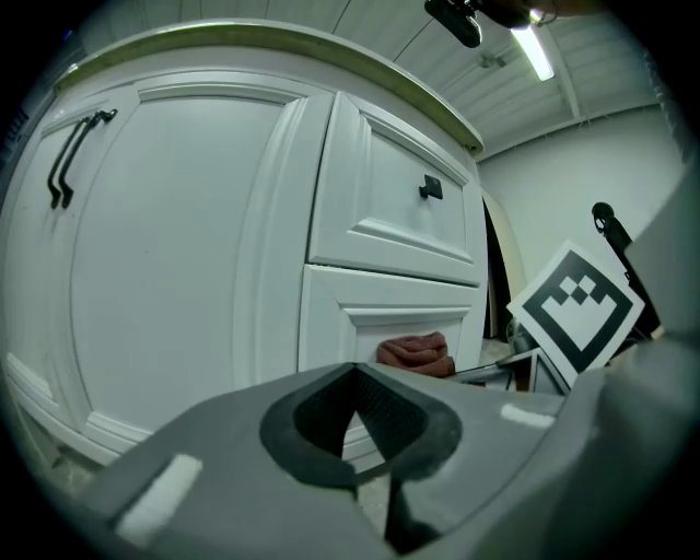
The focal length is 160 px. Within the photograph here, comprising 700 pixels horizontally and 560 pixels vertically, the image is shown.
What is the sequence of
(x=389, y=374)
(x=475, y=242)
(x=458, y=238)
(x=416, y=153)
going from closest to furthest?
(x=389, y=374), (x=416, y=153), (x=458, y=238), (x=475, y=242)

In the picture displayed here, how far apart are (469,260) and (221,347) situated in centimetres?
32.9

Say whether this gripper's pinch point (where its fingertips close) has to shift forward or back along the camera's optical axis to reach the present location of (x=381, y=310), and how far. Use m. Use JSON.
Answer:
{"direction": "forward", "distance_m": 0.044}

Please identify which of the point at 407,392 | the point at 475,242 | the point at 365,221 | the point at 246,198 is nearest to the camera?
the point at 407,392

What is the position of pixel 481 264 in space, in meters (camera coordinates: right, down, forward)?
(0.243, -0.031, 0.259)

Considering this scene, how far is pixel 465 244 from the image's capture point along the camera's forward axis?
235 millimetres

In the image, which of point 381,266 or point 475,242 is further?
point 475,242

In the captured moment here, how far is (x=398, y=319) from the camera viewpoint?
0.545 ft

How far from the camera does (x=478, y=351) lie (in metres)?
0.264

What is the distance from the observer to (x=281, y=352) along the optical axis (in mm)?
118

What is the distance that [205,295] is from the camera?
0.319 ft

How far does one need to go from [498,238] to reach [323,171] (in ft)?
6.399

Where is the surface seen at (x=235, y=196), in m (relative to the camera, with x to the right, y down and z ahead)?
(-0.092, -0.067, 0.107)

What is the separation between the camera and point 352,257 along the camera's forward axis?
142 mm

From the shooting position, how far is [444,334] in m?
0.210

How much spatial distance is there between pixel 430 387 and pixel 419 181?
23.2 cm

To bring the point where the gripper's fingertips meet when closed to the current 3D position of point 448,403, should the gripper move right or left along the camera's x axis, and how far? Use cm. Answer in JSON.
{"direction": "right", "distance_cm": 3.3}

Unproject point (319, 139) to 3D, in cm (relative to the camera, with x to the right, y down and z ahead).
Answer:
(-3.1, -14.0, 13.2)

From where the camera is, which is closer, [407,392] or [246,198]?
[407,392]

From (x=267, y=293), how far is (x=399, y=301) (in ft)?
0.404

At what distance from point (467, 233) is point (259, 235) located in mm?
297

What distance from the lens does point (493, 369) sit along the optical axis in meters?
0.077

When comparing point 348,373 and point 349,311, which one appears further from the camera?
point 349,311

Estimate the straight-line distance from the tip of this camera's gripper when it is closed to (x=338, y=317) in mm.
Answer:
39

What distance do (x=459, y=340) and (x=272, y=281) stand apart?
27.5 centimetres

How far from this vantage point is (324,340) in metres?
0.131

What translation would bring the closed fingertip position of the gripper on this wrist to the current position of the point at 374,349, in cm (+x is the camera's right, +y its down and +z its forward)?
(1.5, 1.6, 4.8)
